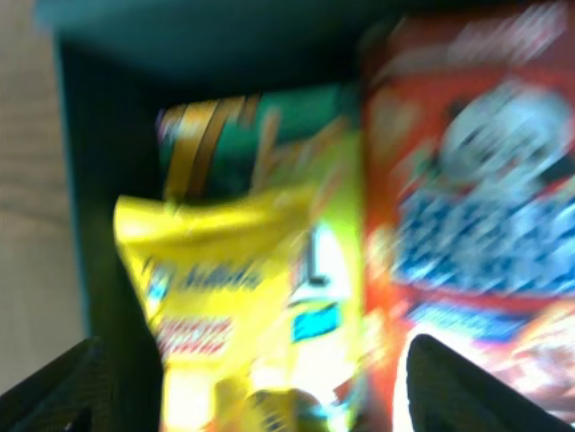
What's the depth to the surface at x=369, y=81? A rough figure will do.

139 mm

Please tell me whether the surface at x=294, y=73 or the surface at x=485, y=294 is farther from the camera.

the surface at x=294, y=73

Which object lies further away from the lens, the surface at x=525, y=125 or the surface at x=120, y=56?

the surface at x=120, y=56

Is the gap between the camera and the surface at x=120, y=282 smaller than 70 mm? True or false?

false

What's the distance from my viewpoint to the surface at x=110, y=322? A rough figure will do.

133 mm

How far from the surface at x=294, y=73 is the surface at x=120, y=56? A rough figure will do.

62 mm

